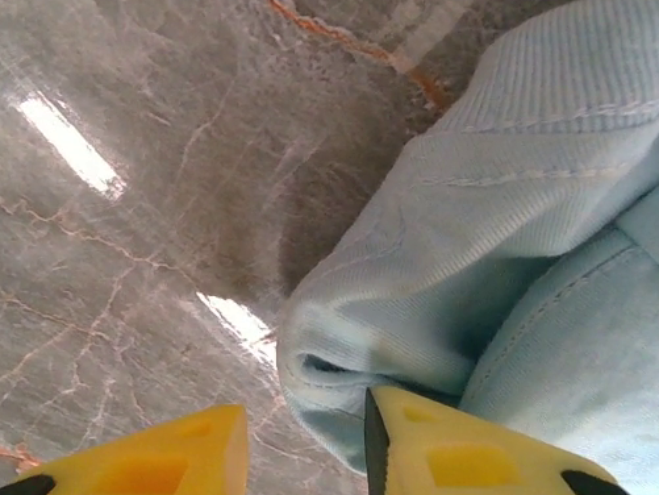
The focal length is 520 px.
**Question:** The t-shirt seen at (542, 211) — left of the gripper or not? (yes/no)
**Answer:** No

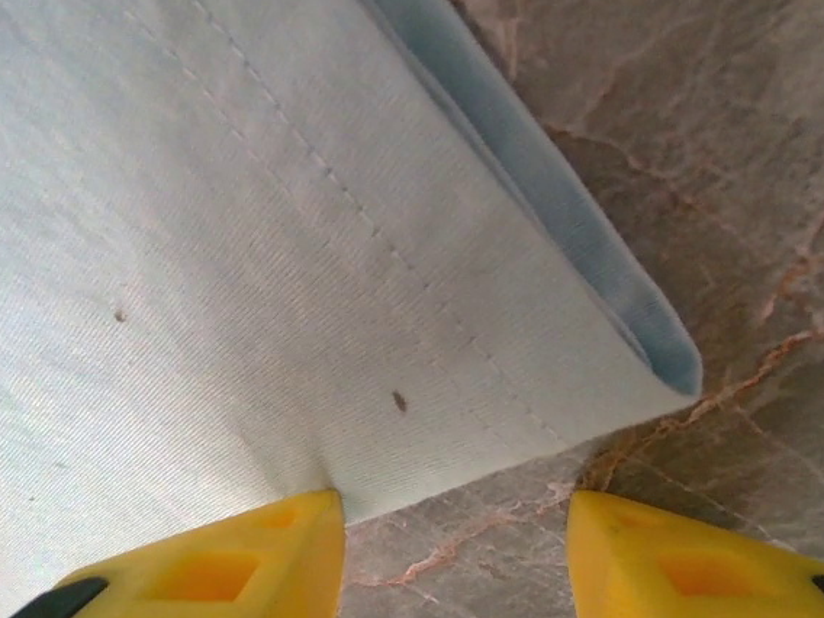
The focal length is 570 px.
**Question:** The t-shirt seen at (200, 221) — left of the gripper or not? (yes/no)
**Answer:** Yes

